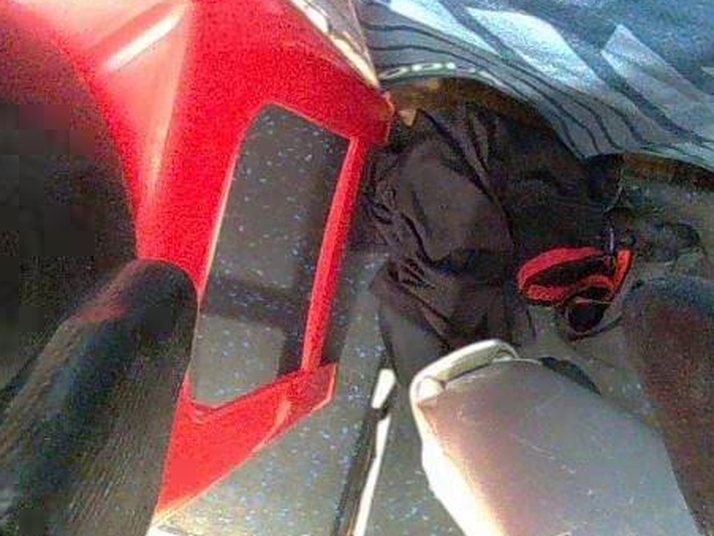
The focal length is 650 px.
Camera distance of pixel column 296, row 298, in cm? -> around 64.3 centimeters
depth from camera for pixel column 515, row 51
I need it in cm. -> around 37.8 centimeters
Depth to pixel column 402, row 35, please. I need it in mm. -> around 429 millimeters
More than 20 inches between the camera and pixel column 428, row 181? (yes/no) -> yes
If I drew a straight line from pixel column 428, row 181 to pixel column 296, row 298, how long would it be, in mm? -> around 173 millimeters
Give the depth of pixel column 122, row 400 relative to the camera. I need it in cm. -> around 7.0 centimeters
